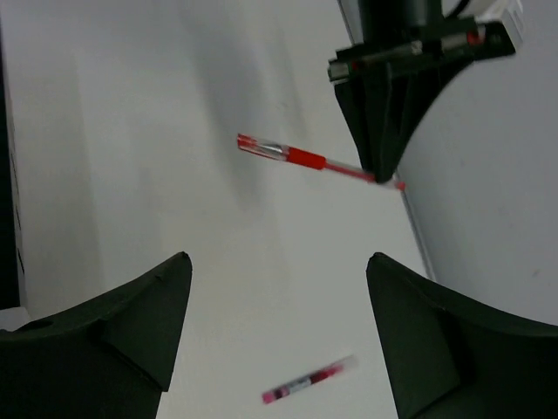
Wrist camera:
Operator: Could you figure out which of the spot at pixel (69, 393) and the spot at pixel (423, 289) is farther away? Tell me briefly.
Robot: The spot at pixel (423, 289).
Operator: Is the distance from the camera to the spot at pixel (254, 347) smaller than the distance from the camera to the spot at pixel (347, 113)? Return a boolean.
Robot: false
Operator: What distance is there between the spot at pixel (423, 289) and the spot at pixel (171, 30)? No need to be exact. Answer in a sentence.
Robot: They're about 47cm apart.
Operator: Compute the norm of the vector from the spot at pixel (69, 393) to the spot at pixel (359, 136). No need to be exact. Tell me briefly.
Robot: ~24cm
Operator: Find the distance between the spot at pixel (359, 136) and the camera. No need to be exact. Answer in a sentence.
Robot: I'd say 26cm.
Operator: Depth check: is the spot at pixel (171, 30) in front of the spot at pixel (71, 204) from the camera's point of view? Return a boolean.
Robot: false
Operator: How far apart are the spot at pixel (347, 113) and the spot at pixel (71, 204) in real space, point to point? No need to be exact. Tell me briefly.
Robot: Just about 26cm.
